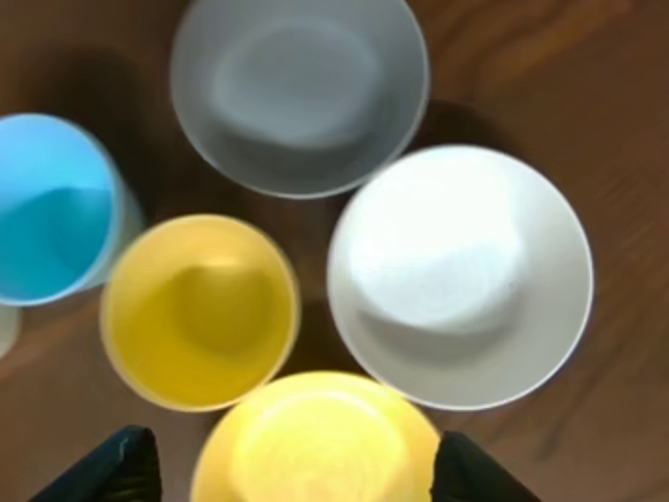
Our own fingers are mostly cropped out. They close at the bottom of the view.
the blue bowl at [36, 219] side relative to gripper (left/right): left
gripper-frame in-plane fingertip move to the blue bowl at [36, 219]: left: 0.130 m / down: 0.041 m
